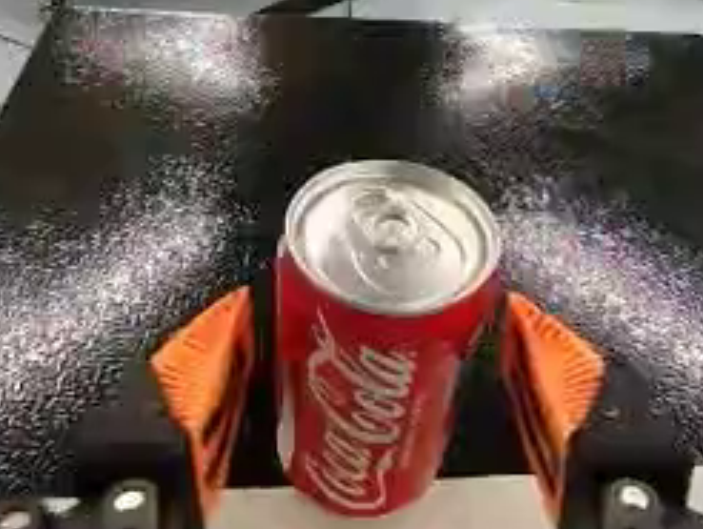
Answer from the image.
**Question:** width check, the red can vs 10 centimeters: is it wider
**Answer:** no

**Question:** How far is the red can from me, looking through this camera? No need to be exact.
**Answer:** 17 centimeters

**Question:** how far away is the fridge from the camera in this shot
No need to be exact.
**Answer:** 30 centimeters

